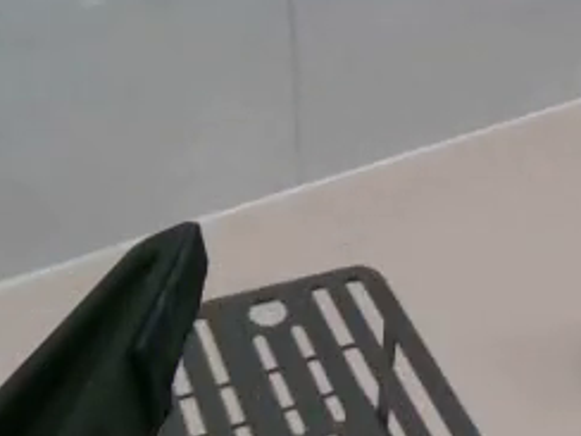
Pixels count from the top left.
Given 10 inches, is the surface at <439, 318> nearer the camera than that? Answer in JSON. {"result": false}
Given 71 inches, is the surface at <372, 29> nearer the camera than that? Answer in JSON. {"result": true}
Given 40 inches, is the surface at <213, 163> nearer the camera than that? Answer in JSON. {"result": true}
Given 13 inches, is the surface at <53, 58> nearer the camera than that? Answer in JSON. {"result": false}
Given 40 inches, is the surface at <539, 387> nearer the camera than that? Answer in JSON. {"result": true}
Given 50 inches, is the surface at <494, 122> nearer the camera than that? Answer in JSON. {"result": true}
